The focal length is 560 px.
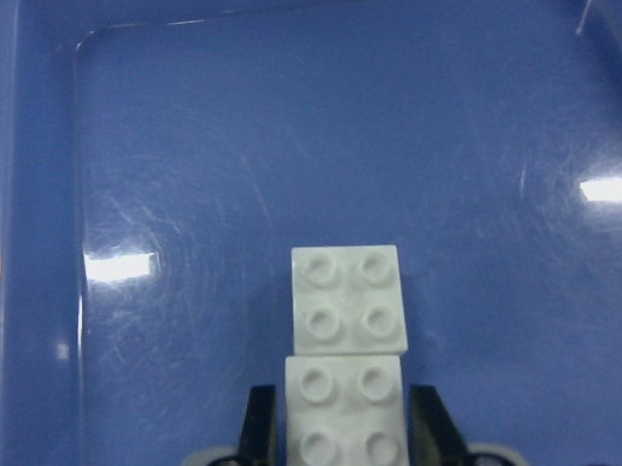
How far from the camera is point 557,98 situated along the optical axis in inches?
8.54

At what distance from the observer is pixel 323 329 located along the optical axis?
0.159 metres

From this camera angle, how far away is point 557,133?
211 millimetres

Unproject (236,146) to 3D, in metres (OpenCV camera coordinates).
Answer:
(-0.027, -0.032, 0.204)

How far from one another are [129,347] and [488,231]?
0.125m

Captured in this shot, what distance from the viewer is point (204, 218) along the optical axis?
0.192 m

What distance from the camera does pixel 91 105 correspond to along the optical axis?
0.208 metres

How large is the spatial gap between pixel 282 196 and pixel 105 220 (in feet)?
0.201

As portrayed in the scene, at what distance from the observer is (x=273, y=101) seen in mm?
212

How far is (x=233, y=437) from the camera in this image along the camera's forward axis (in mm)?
166

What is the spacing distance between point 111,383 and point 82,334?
0.061 feet

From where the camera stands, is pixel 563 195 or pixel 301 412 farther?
pixel 563 195

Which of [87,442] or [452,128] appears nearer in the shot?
[87,442]

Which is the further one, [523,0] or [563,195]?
[523,0]

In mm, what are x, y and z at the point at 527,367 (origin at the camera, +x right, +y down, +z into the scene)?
(67, 42, 177)

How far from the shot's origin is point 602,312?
0.184m

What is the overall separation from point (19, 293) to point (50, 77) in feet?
0.285

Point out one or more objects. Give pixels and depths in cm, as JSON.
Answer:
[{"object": "blue tray", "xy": [22, 230], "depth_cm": 16.7}]
